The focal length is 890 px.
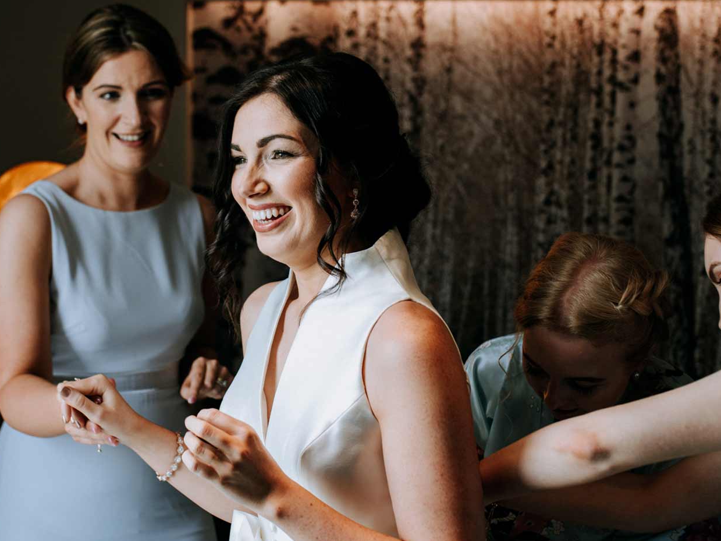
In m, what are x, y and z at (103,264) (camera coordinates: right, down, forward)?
(-0.58, -0.01, 2.08)

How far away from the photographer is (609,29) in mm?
3595

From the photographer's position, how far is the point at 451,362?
3.84ft

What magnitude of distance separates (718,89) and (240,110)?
2.82 metres

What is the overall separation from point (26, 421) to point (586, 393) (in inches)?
44.7

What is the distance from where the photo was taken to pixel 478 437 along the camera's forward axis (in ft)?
6.06

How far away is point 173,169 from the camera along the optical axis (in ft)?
12.2

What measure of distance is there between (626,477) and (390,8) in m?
2.56

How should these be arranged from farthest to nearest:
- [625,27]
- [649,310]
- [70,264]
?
1. [625,27]
2. [70,264]
3. [649,310]

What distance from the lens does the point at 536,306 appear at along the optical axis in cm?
177

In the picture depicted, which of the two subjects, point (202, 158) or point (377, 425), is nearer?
point (377, 425)

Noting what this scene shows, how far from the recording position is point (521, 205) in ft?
12.1

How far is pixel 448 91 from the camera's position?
367cm

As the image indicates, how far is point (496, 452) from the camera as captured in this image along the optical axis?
1.35 metres

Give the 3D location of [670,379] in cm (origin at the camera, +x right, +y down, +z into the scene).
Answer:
(65, 23, 183)

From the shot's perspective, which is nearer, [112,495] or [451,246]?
[112,495]

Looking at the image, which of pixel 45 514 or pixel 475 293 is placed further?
pixel 475 293

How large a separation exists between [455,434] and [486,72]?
9.00 ft

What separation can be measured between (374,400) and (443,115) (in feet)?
8.65

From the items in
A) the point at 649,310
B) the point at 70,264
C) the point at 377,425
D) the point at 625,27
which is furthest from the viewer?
the point at 625,27

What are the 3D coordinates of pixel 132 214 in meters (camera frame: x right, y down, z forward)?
(-0.53, -0.13, 2.15)

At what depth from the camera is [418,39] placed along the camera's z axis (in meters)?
3.65

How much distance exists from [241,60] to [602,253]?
7.57 feet
